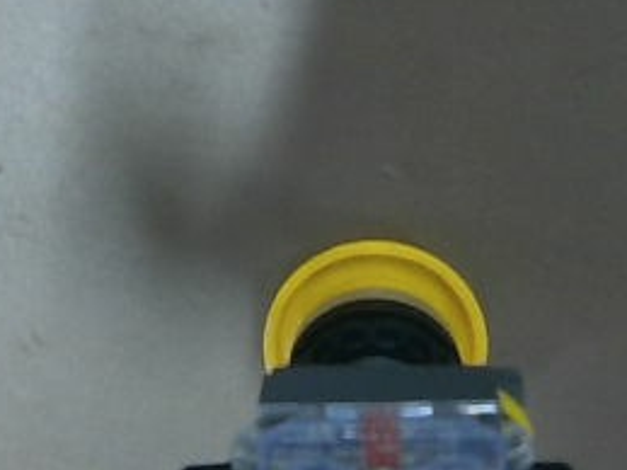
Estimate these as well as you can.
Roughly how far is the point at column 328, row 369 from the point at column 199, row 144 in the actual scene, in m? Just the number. 0.058
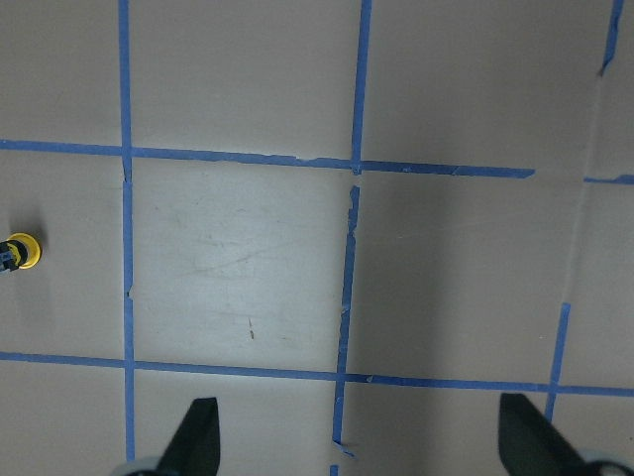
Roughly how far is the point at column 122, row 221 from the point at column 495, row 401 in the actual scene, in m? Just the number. 0.455
